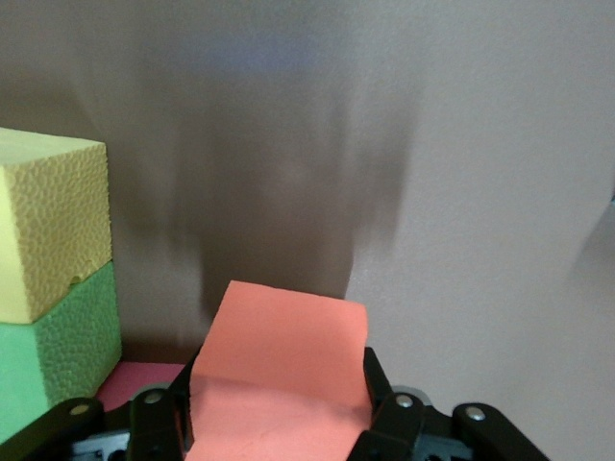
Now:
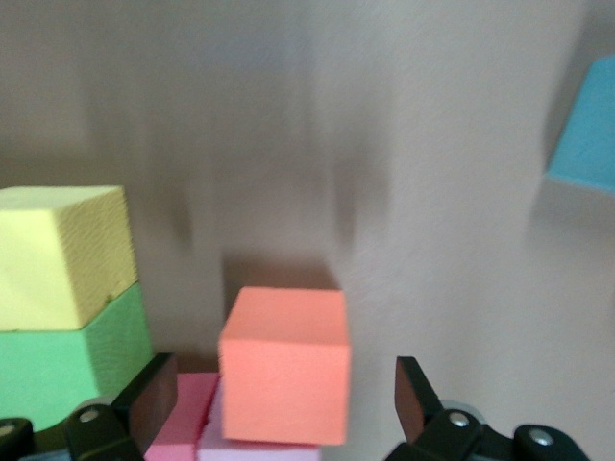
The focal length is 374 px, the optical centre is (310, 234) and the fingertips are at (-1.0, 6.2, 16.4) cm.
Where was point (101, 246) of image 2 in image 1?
[70, 216]
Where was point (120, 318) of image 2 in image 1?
[85, 306]
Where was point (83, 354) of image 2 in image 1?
[33, 355]
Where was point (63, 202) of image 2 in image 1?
[23, 156]
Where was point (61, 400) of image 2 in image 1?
[1, 406]
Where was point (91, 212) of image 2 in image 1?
[61, 173]
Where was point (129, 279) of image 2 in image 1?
[101, 258]
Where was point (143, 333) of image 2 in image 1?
[112, 322]
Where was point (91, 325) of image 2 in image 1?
[47, 317]
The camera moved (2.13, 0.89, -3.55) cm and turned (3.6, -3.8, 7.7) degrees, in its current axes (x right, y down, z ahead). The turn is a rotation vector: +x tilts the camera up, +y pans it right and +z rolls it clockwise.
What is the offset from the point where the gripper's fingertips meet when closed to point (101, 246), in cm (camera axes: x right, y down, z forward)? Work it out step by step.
In image 1: (70, 216)
Lens distortion: small
Without the rotation = (70, 216) rotated by (-3.6, 3.8, -7.7) degrees = (105, 269)
Parallax in y = 269 - 246 = 23 px
Pixels from centre = 269 - 234 = 35 px
Depth = (focal length * move down - pixels from centre * move ahead) / parallax = (374 * 0.89 - 35 * (-3.55)) / 23 = (332.86 - (-124.25)) / 23 = 457.11 / 23 = 19.9 cm
Right of the camera = (x - centre x) * depth / focal length = (101 - 310) * 19.9 / 374 = -11.1 cm
Down from the camera = (y - centre y) * depth / focal length = (246 - 234) * 19.9 / 374 = 0.6 cm
Offset = (right, down, depth) - fingertips = (-11.1, 0.6, 19.9) - (-1.0, 6.2, 16.4) = (-10.1, -5.6, 3.5) cm
Would the fingertips close on that exact spot? no
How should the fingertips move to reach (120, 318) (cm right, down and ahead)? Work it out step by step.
In image 1: (85, 306)
Lens distortion: small
Without the rotation = (85, 306) rotated by (-3.6, 3.8, -7.7) degrees = (127, 355)
Parallax in y = 355 - 318 = 37 px
Pixels from centre = 355 - 234 = 121 px
Depth = (focal length * move down - pixels from centre * move ahead) / parallax = (374 * 0.89 - 121 * (-3.55)) / 37 = (332.86 - (-429.55)) / 37 = 762.41 / 37 = 20.6 cm
Right of the camera ~ -10.6 cm
Down from the camera ~ 4.7 cm
Offset = (right, down, depth) - fingertips = (-10.6, 4.7, 20.6) - (-1.0, 6.2, 16.4) = (-9.6, -1.5, 4.2) cm
Would the fingertips close on that exact spot? no
